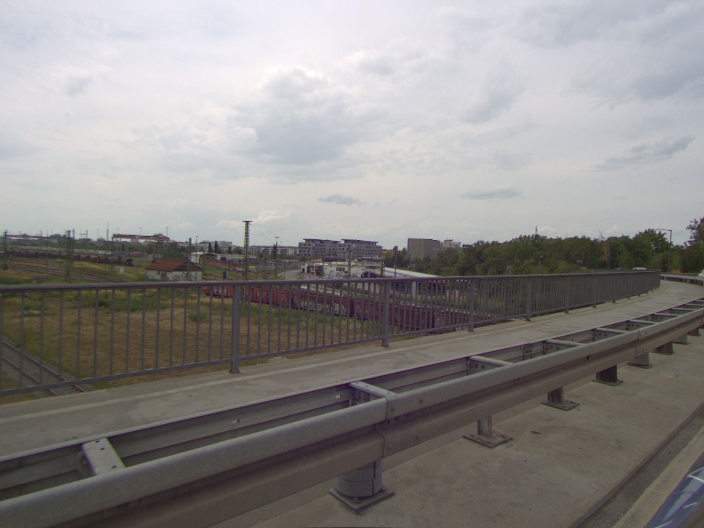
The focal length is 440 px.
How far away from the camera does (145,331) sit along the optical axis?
50.1 m

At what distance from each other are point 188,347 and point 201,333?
26.3 feet

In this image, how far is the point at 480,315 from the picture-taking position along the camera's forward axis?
8.18 m

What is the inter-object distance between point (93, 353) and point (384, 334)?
30.6 meters

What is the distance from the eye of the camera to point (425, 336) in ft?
166

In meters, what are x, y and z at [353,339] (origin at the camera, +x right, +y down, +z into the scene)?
(0.17, 8.18, 49.63)

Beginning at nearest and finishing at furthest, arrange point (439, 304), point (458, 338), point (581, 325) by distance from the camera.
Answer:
1. point (439, 304)
2. point (581, 325)
3. point (458, 338)

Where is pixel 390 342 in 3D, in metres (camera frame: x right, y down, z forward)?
(4.26, 8.27, 48.29)

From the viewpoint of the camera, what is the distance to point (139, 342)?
4481cm

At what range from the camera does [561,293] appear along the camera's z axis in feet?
35.7

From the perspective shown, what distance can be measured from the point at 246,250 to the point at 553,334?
63.9m

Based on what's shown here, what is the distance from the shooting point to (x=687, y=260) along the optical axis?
3063 inches

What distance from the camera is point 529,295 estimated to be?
9.66 m

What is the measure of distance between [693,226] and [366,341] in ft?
201

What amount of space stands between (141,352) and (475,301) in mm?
39058

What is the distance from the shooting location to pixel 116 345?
4248 cm

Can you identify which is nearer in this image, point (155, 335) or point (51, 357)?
point (51, 357)

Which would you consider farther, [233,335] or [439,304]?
[233,335]

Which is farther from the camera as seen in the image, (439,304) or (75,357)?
(75,357)

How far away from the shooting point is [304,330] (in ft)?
175

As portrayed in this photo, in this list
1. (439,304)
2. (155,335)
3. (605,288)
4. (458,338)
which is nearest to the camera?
(439,304)

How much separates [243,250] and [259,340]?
24.4 metres

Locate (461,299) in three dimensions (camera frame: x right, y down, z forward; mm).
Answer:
(1964, 605, 7806)
